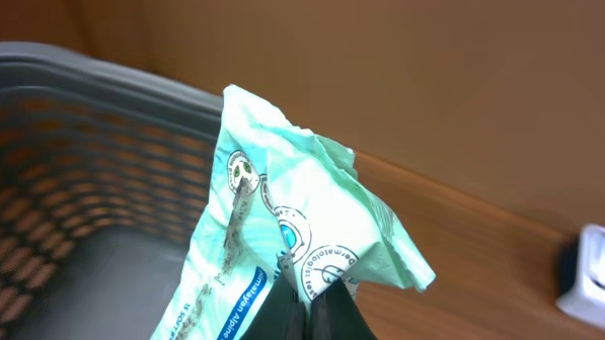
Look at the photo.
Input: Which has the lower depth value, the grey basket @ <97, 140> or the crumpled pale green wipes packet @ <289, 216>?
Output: crumpled pale green wipes packet
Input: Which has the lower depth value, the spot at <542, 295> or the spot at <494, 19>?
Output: spot at <494, 19>
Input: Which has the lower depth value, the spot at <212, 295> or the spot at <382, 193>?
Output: spot at <212, 295>
